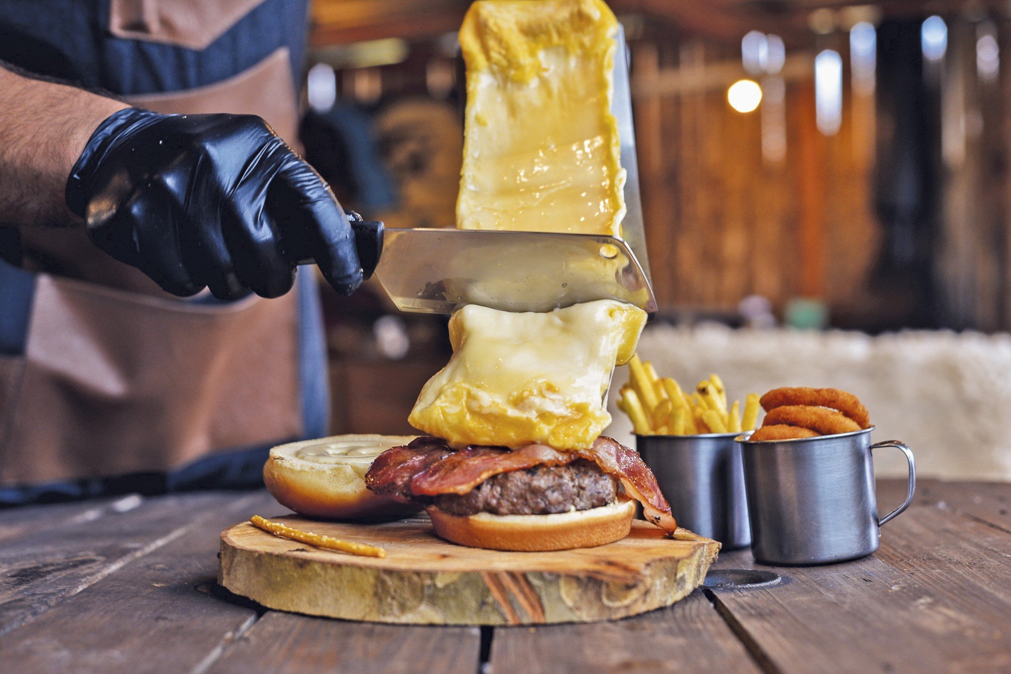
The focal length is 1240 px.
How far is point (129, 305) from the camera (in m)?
0.985
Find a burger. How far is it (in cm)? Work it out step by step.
Location: (526, 434)
Edges: (447, 540), (623, 306)
Size in the image = sqrt((623 - 447)**2 + (540 - 306)**2) = 293 px
Physical size ~ 16.4 cm
Depth = focal length * physical size / size in the image = 1240 * 16.4 / 293 = 69.4 cm
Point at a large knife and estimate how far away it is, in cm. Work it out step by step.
Location: (519, 254)
Edges: (385, 287), (640, 217)
Size in the image = sqrt((640 - 385)**2 + (287 - 217)**2) = 264 px
Physical size ~ 15.7 cm
Depth = focal length * physical size / size in the image = 1240 * 15.7 / 264 = 73.7 cm
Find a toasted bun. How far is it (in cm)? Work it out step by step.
Location: (537, 528)
Edges: (436, 532), (630, 523)
Size in the image = sqrt((630 - 436)**2 + (532 - 523)**2) = 194 px
Physical size ~ 10.4 cm
Depth = focal length * physical size / size in the image = 1240 * 10.4 / 194 = 66.5 cm
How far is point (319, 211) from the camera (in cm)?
69.5
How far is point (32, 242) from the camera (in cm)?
94.5
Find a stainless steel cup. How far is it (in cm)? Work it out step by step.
Location: (815, 497)
Edges: (748, 509), (914, 479)
Size in the image = sqrt((914 - 748)**2 + (509 - 479)**2) = 169 px
Physical size ~ 9.6 cm
Depth = focal length * physical size / size in the image = 1240 * 9.6 / 169 = 70.4 cm
